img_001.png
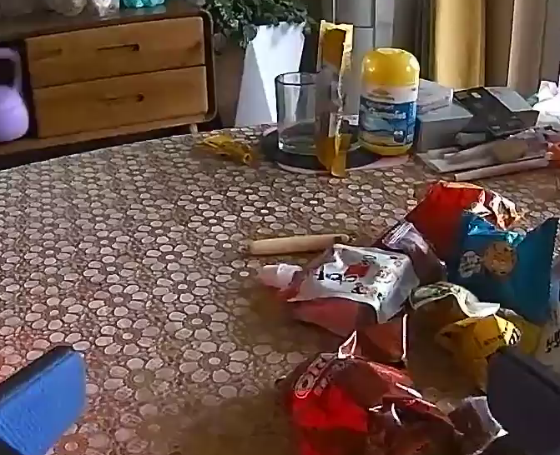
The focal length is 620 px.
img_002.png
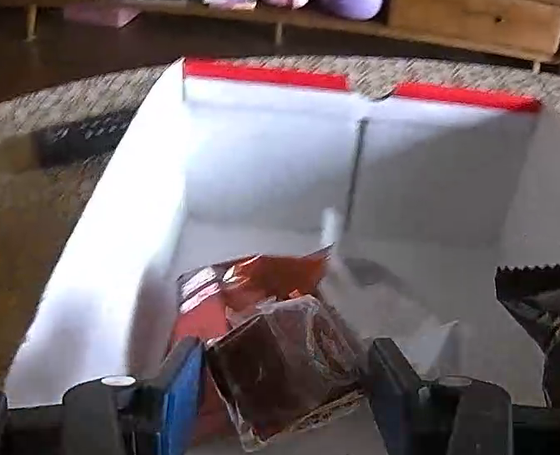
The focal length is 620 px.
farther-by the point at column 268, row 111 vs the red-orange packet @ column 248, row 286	6.4 cm
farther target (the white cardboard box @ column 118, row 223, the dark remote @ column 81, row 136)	The dark remote
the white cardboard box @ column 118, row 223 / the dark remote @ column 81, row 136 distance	22.6 cm
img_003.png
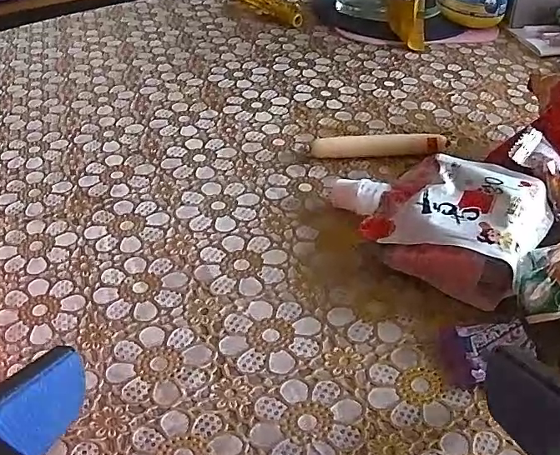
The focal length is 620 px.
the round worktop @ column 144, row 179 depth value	34.4 cm
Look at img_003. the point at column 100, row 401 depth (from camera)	23.6 cm
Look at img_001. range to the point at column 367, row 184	61.2 cm
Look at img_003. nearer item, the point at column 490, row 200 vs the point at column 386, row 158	The point at column 490, row 200
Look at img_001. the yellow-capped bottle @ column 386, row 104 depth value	63.2 cm
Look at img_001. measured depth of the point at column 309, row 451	30.0 cm
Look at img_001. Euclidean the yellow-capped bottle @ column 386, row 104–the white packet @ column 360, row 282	28.6 cm
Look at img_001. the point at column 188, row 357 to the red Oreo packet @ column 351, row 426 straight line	13.8 cm
